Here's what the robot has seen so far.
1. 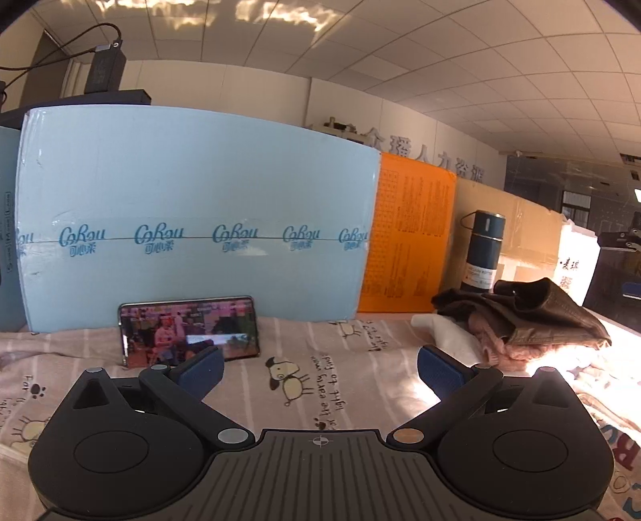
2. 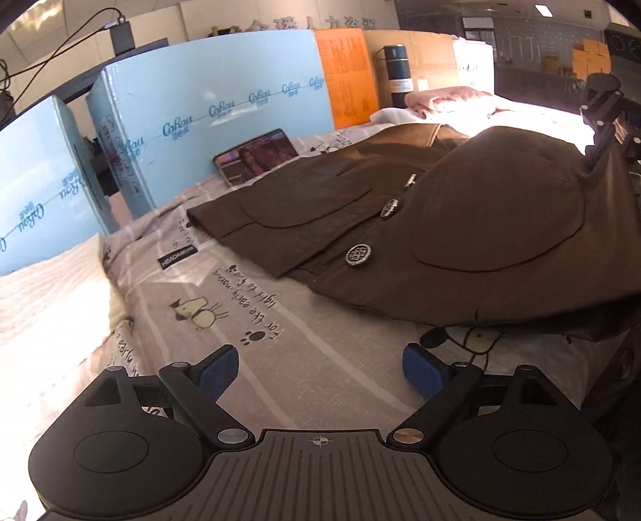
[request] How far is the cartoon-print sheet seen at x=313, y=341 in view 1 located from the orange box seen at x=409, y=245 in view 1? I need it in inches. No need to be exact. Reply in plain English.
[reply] About 10 inches.
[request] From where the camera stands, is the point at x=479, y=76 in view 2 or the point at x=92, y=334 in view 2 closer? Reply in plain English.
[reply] It looks like the point at x=92, y=334 in view 2 is nearer.
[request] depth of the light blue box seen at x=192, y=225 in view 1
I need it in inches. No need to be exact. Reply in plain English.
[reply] The camera is 11 inches from the light blue box seen at x=192, y=225 in view 1.
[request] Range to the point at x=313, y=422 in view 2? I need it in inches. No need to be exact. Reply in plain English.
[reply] 5 inches, roughly.
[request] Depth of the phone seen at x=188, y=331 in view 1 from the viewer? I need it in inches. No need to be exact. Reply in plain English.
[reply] Roughly 12 inches.
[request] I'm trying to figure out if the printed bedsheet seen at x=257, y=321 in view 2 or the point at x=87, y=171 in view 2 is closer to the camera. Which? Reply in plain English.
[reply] Should be the printed bedsheet seen at x=257, y=321 in view 2.
